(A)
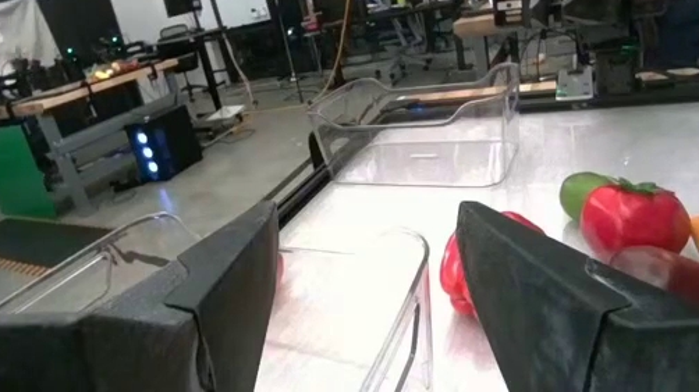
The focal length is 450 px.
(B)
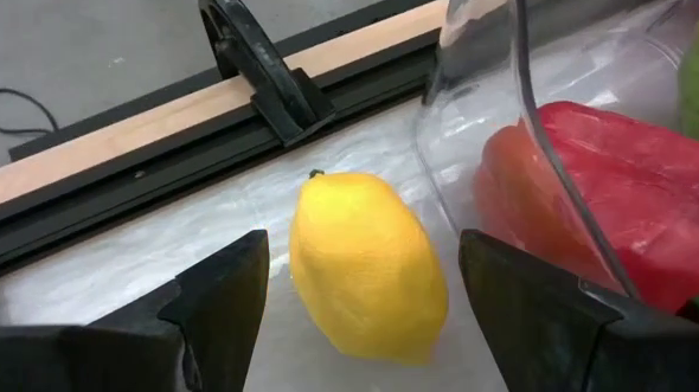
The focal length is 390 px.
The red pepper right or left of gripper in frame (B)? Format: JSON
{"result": "right"}

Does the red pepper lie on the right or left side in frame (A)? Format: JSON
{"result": "right"}

